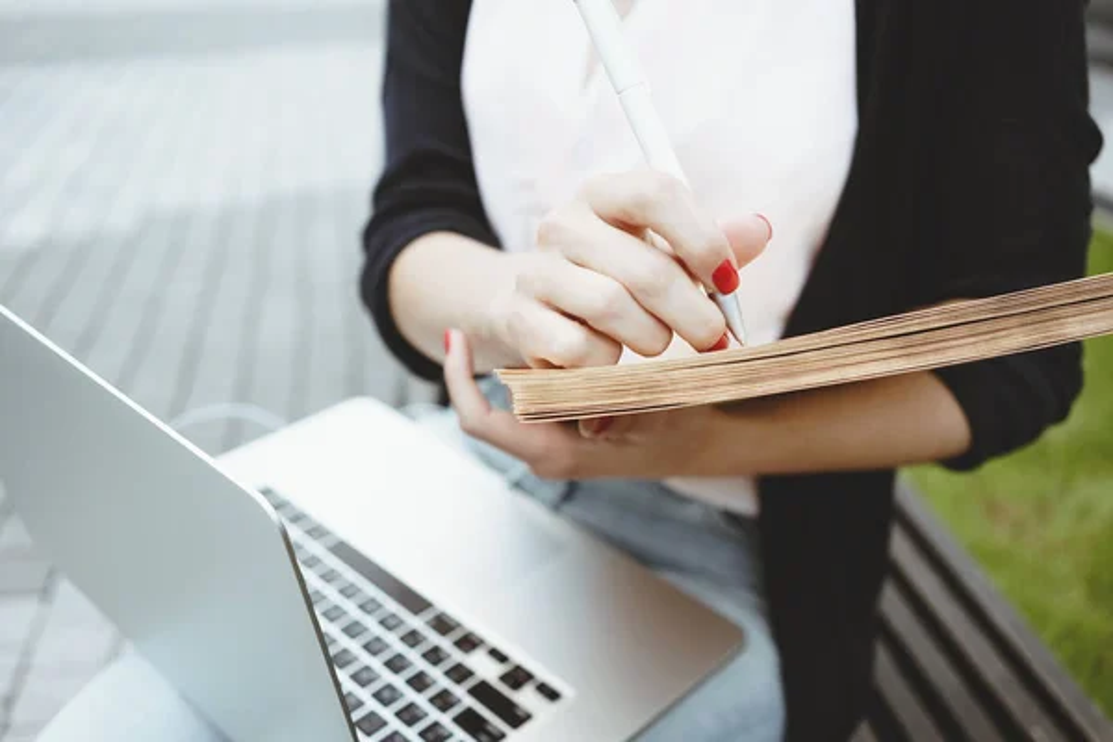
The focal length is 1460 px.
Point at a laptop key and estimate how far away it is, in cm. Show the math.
Pixel: (381, 579)
Opposite edges: (334, 544), (425, 611)
Size in the image = sqrt((425 - 334)^2 + (611 - 544)^2) = 113 px
Physical size: about 7.0 cm
Depth = focal length * physical size / size in the image = 1460 * 7.0 / 113 = 90.4 cm
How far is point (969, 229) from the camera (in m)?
0.853
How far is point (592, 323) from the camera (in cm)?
72.1
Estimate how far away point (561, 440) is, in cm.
83.2
